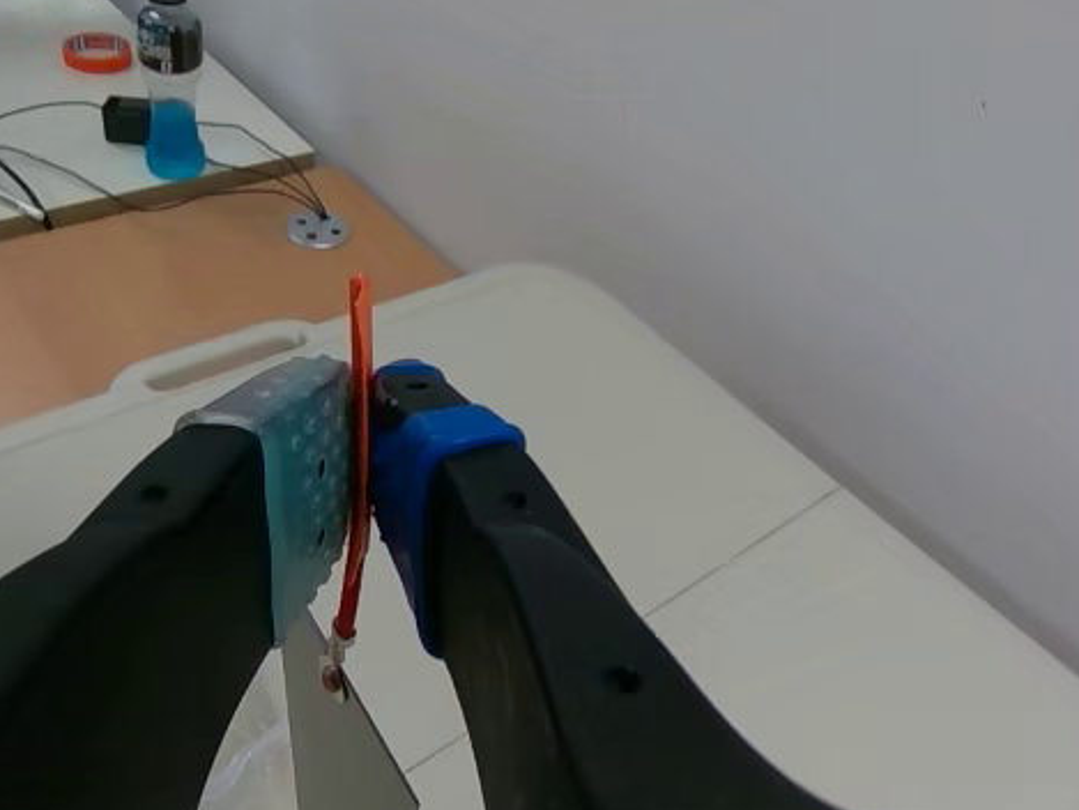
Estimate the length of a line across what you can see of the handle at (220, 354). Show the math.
Real size ≈ 13.2 cm
Edges: (114, 390), (312, 324)
Apparent size = √((312 − 114)² + (390 − 324)²) = 209 px
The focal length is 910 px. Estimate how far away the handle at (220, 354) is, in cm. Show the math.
Depth = focal length × real size / apparent size = 910 × 13.2 / 209 = 57.5 cm
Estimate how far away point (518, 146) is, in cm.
88.5
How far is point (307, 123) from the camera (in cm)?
119.0
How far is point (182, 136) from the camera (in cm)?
105.9
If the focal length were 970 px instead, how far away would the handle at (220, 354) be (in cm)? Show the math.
Depth = focal length × real size / apparent size = 970 × 13.2 / 209 = 61.3 cm
